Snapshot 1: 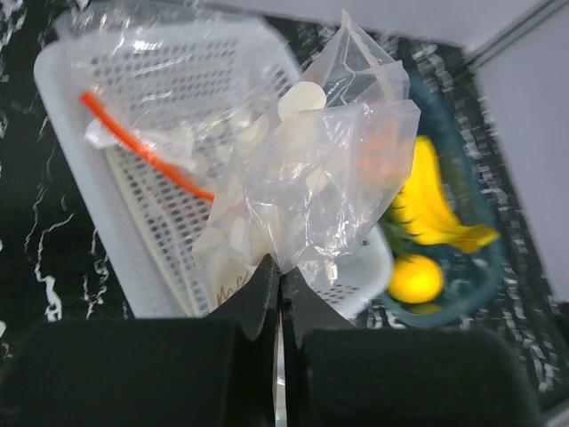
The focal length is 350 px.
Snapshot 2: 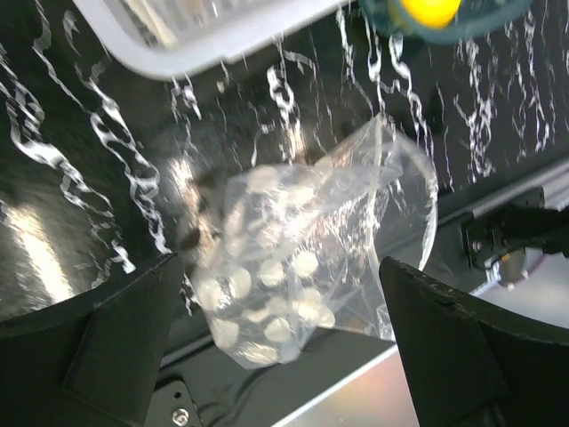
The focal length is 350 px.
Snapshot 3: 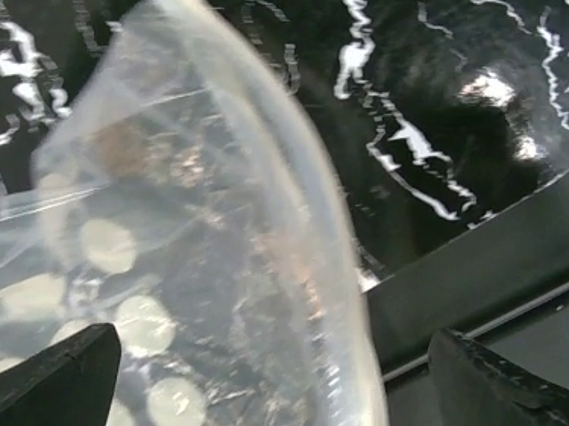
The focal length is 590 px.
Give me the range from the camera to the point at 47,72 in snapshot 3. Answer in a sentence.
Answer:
The distance from the camera to the point at 47,72 in snapshot 3 is 270 mm.
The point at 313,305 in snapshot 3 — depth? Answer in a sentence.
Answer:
Relative to the camera, the point at 313,305 in snapshot 3 sits at a depth of 235 mm.
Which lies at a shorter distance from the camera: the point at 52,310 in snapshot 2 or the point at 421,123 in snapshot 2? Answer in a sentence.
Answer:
Comparing the point at 52,310 in snapshot 2 with the point at 421,123 in snapshot 2, the nearer to the camera is the point at 52,310 in snapshot 2.
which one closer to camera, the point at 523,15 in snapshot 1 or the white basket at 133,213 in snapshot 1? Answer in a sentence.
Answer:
Checking the point at 523,15 in snapshot 1 against the white basket at 133,213 in snapshot 1, the one with less depth is the white basket at 133,213 in snapshot 1.
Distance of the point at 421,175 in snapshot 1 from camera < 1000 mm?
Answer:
Yes.
